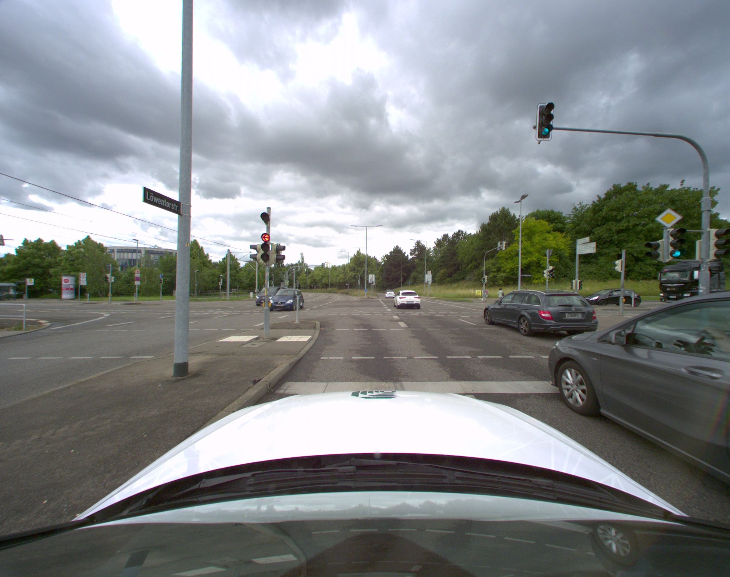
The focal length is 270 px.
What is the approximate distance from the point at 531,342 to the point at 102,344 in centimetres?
1205

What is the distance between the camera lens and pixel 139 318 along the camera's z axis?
14947 mm

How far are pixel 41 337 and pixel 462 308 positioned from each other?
2118cm

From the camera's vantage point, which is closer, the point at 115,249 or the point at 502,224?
the point at 502,224

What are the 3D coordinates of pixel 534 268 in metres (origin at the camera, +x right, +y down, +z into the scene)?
(27.97, -3.01, 46.61)

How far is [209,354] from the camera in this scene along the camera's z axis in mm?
6316

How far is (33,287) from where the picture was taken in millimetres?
52044

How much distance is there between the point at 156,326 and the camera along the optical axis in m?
11.8

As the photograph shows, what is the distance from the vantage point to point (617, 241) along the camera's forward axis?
43.1 m

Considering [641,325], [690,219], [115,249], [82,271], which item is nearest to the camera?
[641,325]

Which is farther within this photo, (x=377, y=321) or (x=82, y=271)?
(x=82, y=271)

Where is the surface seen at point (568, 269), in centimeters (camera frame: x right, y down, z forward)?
(3292, -284, 4541)

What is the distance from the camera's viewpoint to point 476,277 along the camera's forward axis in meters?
53.1

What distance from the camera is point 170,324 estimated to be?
12.4 meters

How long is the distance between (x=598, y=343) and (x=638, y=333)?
55cm

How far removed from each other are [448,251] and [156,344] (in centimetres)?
6861

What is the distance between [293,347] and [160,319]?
38.9 ft

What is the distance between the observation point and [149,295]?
45.8 metres

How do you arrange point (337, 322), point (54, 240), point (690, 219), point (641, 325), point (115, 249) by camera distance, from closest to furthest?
1. point (641, 325)
2. point (337, 322)
3. point (690, 219)
4. point (54, 240)
5. point (115, 249)

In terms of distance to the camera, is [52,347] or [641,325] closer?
[641,325]

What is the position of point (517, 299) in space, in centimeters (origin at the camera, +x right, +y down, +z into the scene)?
(503, 43, 932)

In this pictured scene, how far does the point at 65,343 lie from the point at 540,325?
13.8 metres

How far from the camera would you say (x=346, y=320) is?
12841 millimetres
